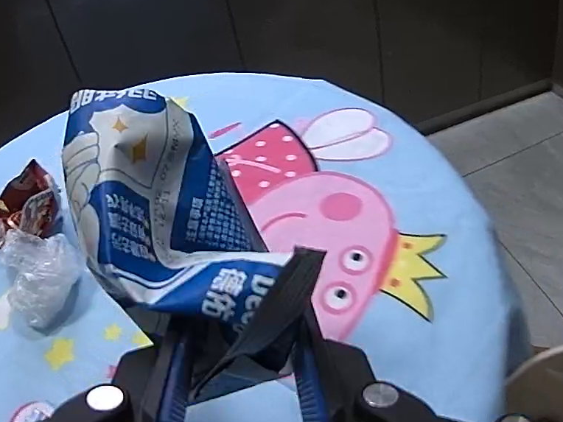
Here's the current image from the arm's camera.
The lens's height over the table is 21.1 cm.
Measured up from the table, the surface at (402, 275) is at 0.0 cm.
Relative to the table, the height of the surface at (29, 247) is 4.1 cm.
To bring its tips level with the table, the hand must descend 10.1 cm.
